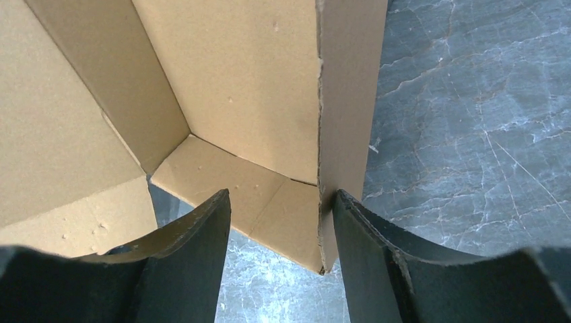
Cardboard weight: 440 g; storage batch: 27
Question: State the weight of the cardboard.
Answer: The cardboard weighs 440 g.

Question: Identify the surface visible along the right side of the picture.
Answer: It is a grey, scuffed and speckled surface.

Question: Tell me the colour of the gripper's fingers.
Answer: The gripper's fingers are black.

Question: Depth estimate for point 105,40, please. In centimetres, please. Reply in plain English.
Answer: The photo places point 105,40 at a depth of 18.9 cm.

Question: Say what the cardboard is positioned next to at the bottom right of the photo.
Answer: A black gripper finger

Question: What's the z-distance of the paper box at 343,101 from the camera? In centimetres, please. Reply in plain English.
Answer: Looking through the camera, the paper box at 343,101 is about 11.6 cm away.

